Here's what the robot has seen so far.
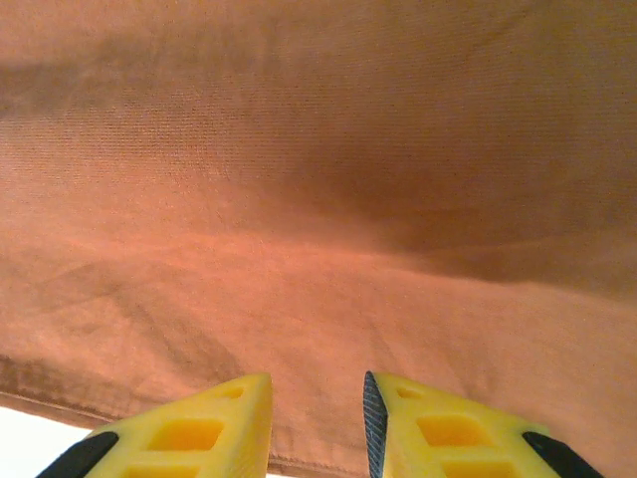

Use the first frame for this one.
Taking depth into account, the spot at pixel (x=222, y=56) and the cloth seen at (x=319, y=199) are 4.9 cm apart.
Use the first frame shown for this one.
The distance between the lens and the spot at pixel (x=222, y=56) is 11.1 cm.
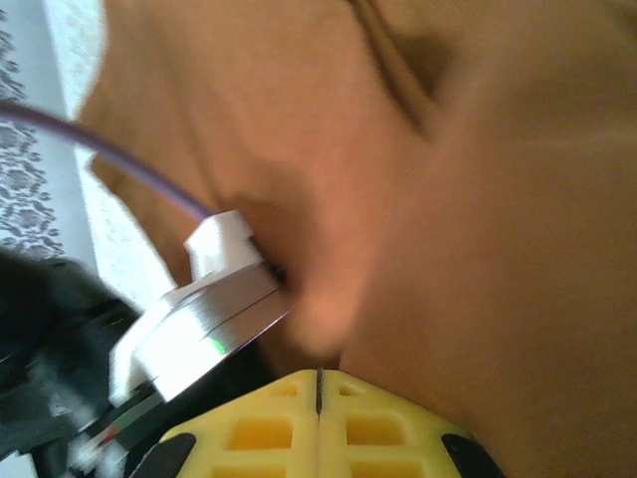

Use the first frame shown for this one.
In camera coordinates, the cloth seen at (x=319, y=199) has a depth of 12.0 cm.
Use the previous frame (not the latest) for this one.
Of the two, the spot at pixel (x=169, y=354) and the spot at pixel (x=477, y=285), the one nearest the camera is the spot at pixel (x=477, y=285).
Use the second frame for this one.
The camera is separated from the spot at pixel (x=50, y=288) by 18.7 cm.
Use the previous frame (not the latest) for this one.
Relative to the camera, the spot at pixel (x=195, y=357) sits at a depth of 17.0 cm.
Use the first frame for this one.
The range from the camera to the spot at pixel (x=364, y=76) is 10.1 cm.
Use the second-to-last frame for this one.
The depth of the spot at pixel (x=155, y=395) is 18.6 cm.
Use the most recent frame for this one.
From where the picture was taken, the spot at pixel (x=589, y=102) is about 7.9 cm away.
